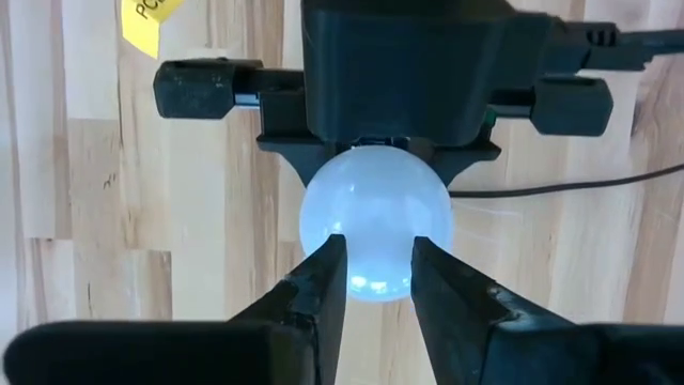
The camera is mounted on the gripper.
Quick one: depth of the surface at (609, 298), in cm? Leave out the unit. 25.4
camera to the surface at (473, 318) distance pls
[cm] Leave out the unit. 6.4
Out of the surface at (212, 87) and the surface at (490, 271), which one is the farther away? surface at (490, 271)
Now find how far the surface at (105, 66) is from the surface at (102, 55). [cm] Leave out the unit. 0.9
Say which is nearer to the lens: the surface at (479, 35) or the surface at (105, 66). surface at (479, 35)
Looking at this photo, what's the depth of the surface at (102, 55), in cm? Leave out the unit. 25.3
